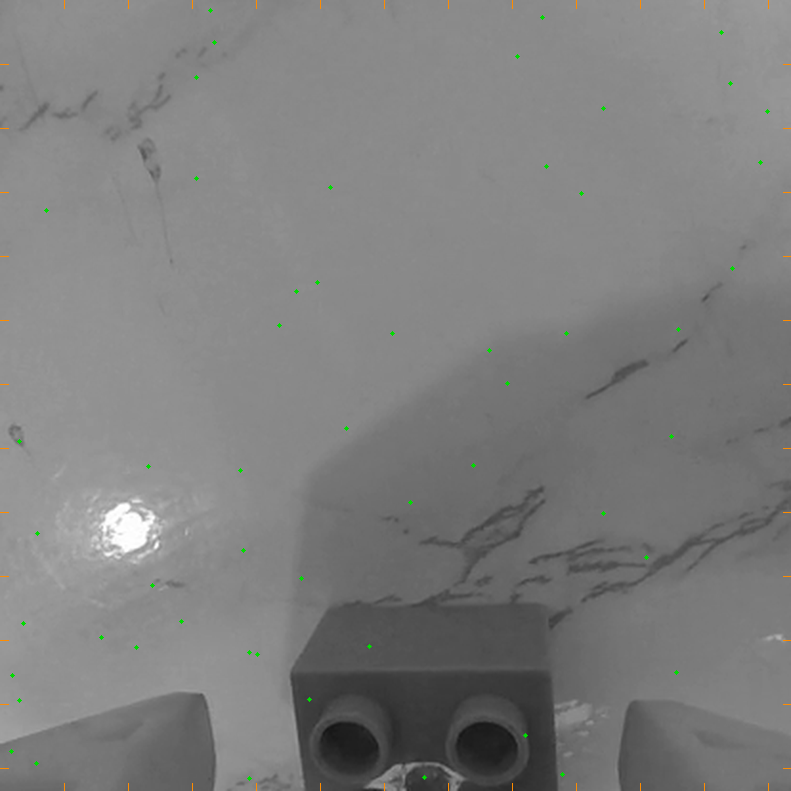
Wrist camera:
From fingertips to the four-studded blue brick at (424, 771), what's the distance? About 0.005 metres
